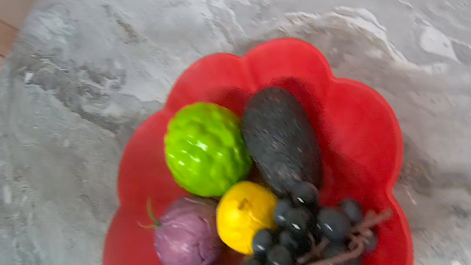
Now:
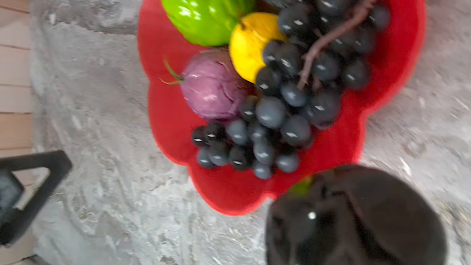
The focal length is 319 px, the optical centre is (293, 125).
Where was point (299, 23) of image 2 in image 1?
[296, 227]
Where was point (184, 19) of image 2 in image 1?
[181, 169]
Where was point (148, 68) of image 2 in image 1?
[122, 191]
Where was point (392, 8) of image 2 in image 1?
[382, 238]
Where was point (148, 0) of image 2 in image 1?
[146, 125]
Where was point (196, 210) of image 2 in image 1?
out of view
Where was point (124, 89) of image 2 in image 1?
[80, 183]
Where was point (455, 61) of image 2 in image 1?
out of view
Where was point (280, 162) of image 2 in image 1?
out of view
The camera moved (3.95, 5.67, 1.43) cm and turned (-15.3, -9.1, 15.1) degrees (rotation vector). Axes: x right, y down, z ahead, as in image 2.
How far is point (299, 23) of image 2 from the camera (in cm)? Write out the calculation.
In image 1: (296, 227)
Lens distortion: small, but non-square pixels can throw off triangulation
Depth ≈ 19.1 cm
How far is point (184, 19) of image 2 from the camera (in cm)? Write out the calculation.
In image 1: (181, 169)
Lens distortion: small, but non-square pixels can throw off triangulation
Depth ≈ 23.7 cm
